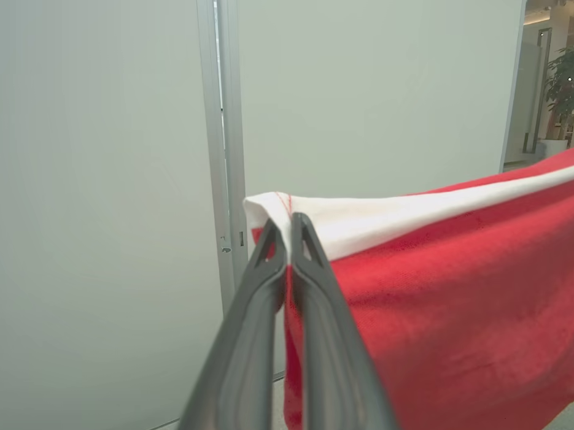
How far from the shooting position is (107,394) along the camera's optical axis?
0.595 m

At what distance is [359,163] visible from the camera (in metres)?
0.781

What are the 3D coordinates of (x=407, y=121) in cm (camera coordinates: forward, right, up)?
(82.3, 33.0, 25.9)

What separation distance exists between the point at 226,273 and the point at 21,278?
365 mm

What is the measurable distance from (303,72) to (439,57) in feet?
1.470

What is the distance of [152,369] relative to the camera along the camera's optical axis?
630mm

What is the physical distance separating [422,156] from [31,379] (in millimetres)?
1051

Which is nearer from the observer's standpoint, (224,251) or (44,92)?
(44,92)

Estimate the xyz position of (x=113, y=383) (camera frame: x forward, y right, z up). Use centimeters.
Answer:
(59.6, -35.3, -34.3)

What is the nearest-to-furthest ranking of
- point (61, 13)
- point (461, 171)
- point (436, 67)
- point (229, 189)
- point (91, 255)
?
1. point (61, 13)
2. point (91, 255)
3. point (229, 189)
4. point (436, 67)
5. point (461, 171)

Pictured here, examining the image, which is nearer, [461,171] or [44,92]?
[44,92]

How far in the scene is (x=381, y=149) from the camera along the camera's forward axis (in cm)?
80.5

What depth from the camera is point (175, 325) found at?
633 millimetres

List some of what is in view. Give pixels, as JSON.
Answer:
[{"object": "white band", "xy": [438, 211]}]

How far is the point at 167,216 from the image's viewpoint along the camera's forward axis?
571mm

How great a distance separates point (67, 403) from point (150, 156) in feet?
1.674

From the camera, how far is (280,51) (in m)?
0.610

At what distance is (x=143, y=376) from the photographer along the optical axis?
0.623 m
